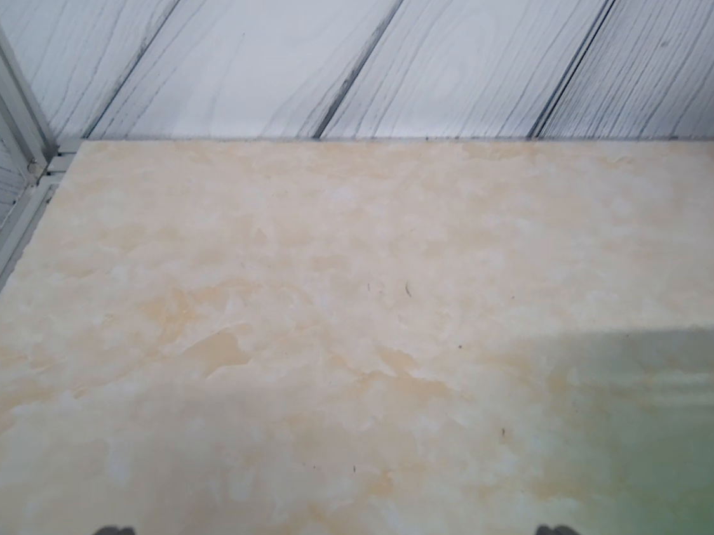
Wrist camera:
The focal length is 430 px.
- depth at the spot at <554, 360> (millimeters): 270
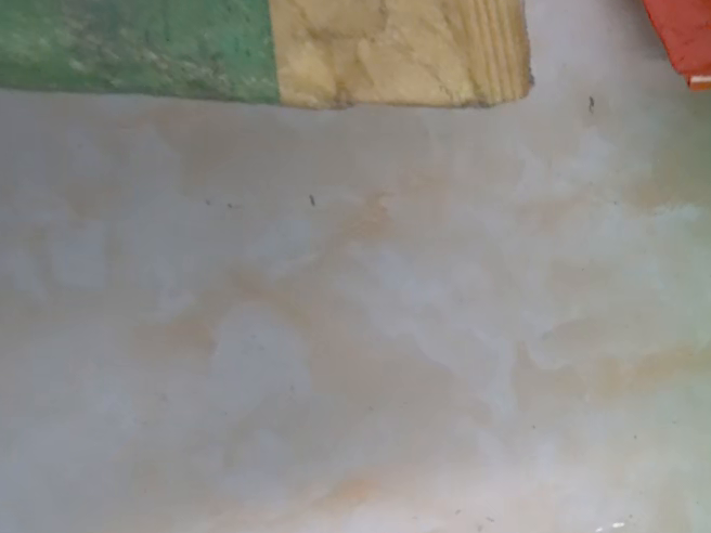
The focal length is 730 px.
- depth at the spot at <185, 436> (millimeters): 214
